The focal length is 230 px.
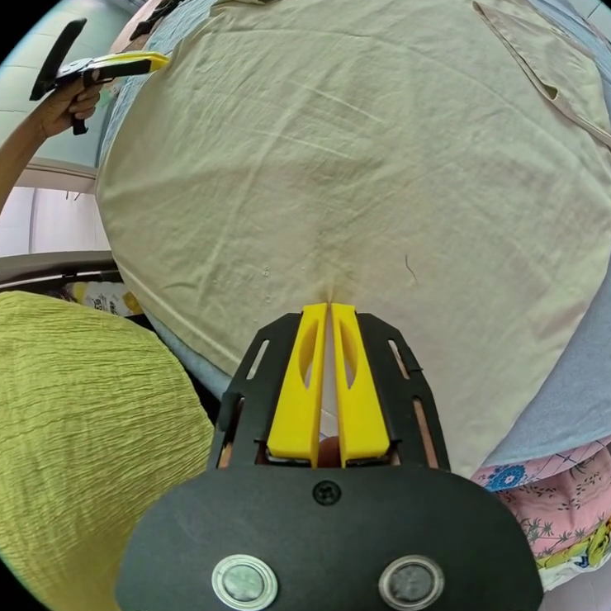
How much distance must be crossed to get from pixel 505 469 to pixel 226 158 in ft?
1.842

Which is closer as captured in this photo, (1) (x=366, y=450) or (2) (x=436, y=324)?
(1) (x=366, y=450)

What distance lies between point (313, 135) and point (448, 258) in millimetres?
181

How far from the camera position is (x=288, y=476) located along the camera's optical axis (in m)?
0.047

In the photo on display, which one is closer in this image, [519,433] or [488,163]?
[488,163]

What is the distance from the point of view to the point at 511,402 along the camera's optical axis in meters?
0.175

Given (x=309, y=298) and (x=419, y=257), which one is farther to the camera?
(x=309, y=298)

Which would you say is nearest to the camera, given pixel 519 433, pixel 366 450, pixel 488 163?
pixel 366 450

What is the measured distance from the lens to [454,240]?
0.179 metres

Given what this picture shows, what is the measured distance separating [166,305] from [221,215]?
14.3 centimetres

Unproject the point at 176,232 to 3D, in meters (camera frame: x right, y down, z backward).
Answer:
(-0.165, -0.093, -0.262)

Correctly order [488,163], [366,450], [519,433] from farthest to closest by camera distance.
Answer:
[519,433] > [488,163] > [366,450]

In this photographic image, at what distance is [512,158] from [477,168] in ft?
0.163

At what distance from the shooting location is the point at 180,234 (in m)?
0.260

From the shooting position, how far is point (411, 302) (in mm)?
198

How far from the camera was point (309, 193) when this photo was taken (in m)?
0.211

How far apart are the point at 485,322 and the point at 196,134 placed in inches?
15.78

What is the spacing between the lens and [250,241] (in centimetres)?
23.6

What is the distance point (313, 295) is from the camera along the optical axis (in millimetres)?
225

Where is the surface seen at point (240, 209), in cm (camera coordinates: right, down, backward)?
(-7.1, -10.3, -23.4)

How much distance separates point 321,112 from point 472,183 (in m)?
0.169

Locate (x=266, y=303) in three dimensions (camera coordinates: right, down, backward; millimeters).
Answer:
(-41, -3, -240)

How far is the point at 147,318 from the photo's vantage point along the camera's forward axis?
0.307 meters
